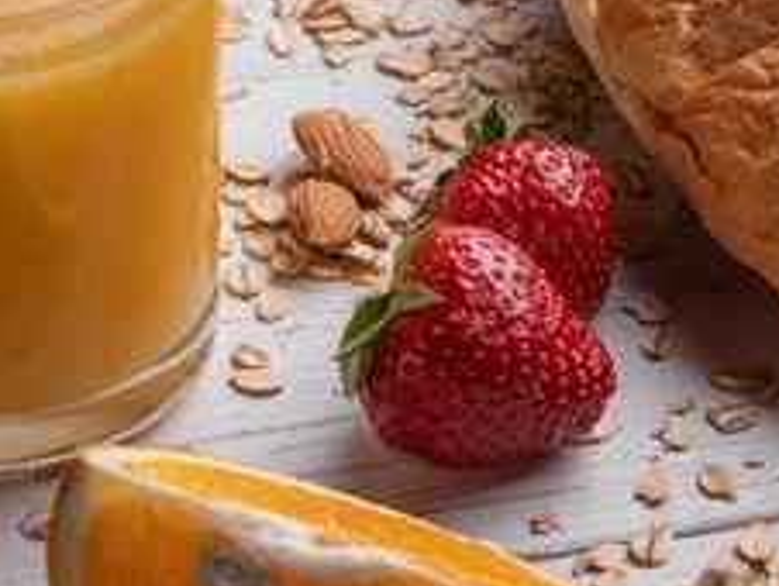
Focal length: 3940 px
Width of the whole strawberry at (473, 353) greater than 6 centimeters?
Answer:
No
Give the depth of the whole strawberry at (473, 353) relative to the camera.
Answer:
The depth of the whole strawberry at (473, 353) is 56.9 centimeters.
